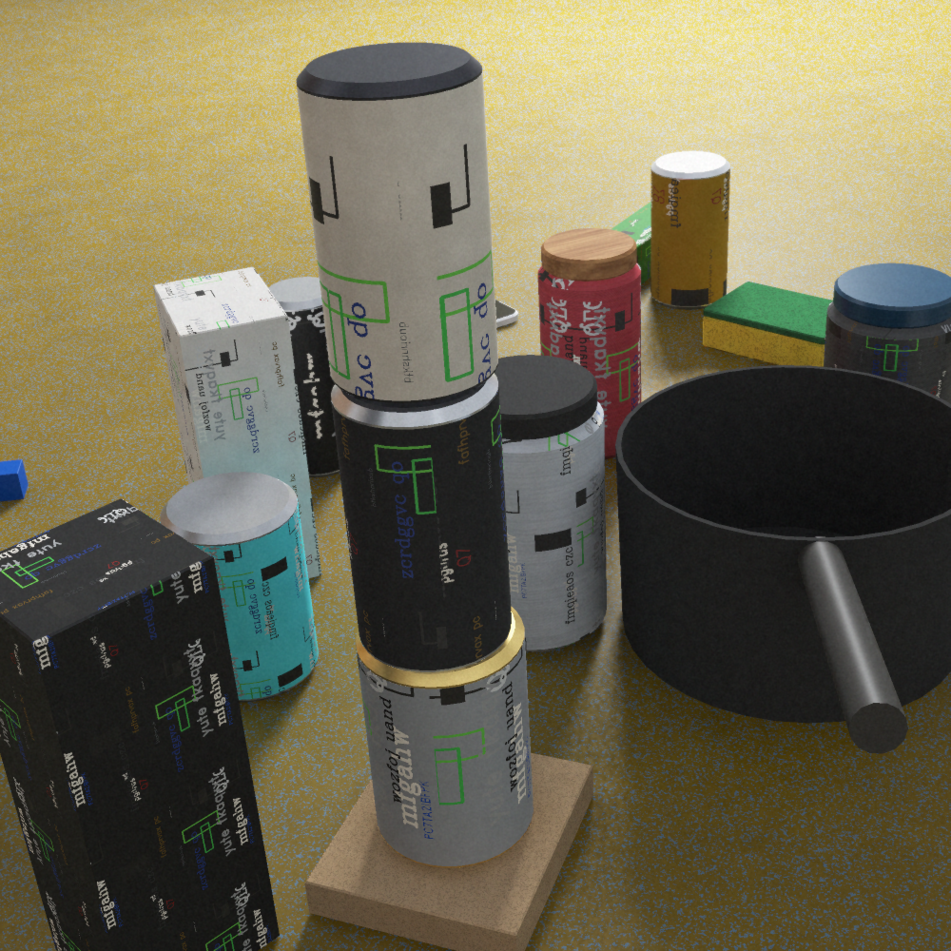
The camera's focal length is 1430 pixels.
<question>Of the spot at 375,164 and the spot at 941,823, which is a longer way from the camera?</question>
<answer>The spot at 941,823 is further.</answer>
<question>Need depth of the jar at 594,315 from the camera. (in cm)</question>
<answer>Estimated at 95.5 centimetres.</answer>
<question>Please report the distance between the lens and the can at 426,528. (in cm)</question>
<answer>Depth: 55.7 centimetres.</answer>
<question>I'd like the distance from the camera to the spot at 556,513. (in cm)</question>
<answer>Roughly 77.3 centimetres.</answer>
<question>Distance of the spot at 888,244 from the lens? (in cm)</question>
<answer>134.6 centimetres or so.</answer>
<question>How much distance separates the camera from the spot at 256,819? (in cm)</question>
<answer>It's roughly 61.2 centimetres from the lens.</answer>
